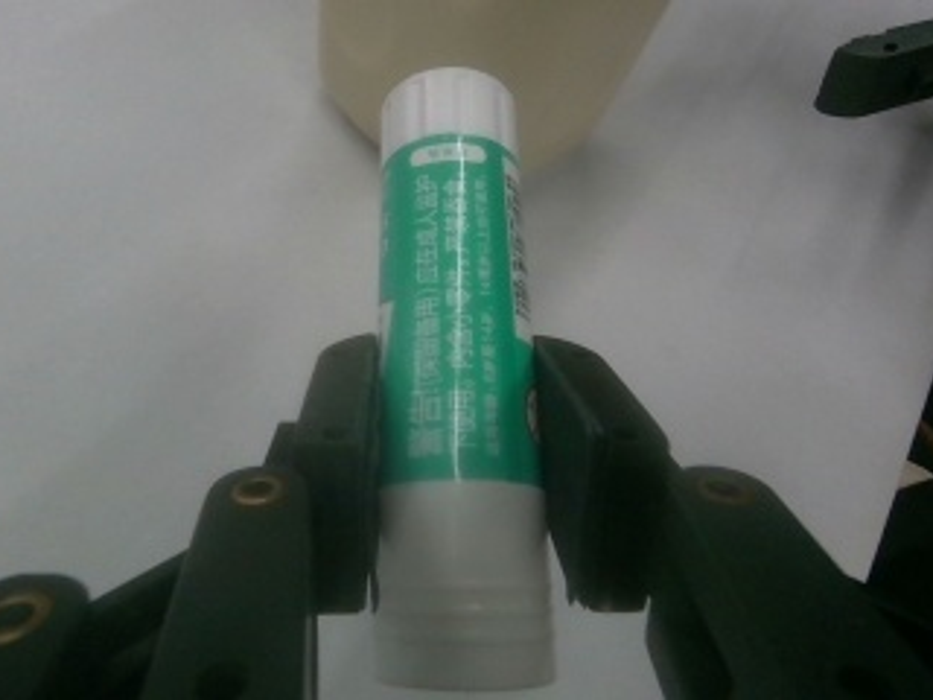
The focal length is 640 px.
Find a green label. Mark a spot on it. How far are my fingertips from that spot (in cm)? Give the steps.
Where the fingertips would meet: at (447, 392), depth ≈ 11.4 cm
Green label: at (456, 313), depth ≈ 9.2 cm
Ahead = object depth - fingertip depth = 9.2 - 11.4 = -2.2 cm
Right of the fingertips ≈ -0.1 cm
Down from the fingertips ≈ -1.3 cm
Straight-line distance = √(ahead² + right² + down²) = √((-2.2)² + (-0.1)² + (-1.3)²) = 2.6 cm
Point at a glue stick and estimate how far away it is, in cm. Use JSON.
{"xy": [465, 628], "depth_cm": 7.8}
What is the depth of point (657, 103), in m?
0.25
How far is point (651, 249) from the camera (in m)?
0.22
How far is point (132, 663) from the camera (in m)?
0.06
